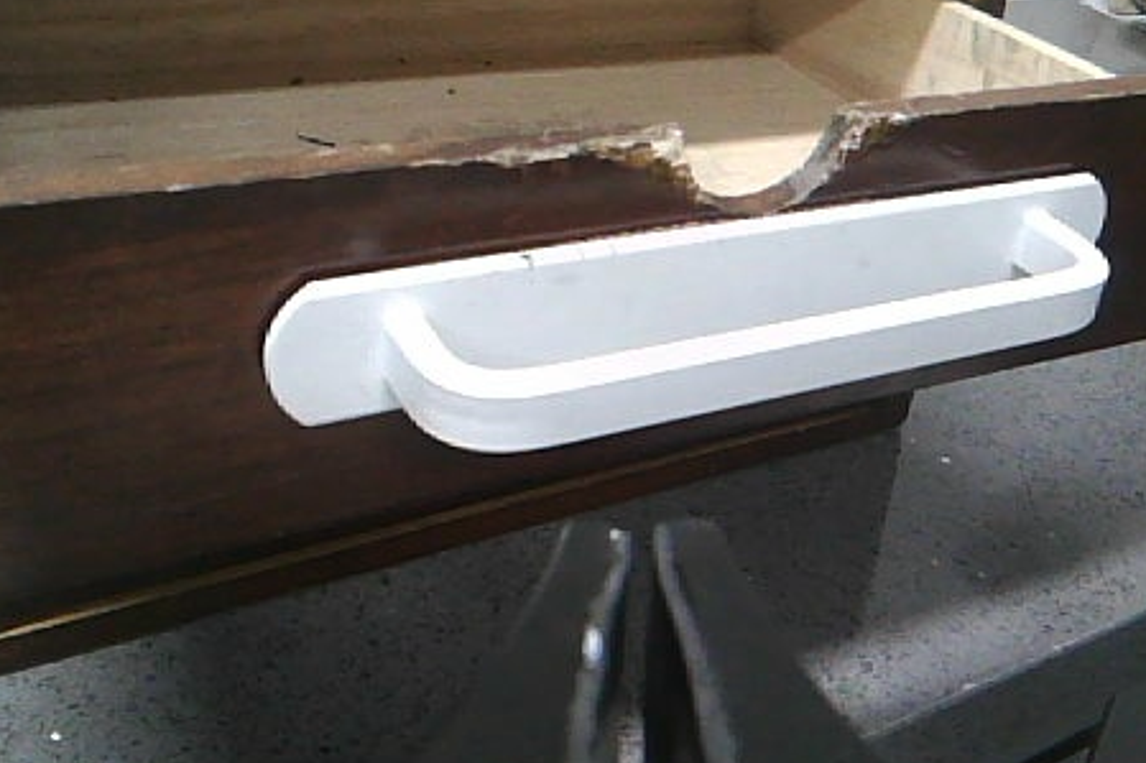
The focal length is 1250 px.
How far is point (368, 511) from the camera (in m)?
0.256
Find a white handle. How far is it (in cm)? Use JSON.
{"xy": [506, 355], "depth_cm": 24.1}
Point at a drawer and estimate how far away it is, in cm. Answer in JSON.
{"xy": [139, 287], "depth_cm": 21.4}
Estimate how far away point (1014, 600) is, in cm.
43.4
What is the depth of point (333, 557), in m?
0.401
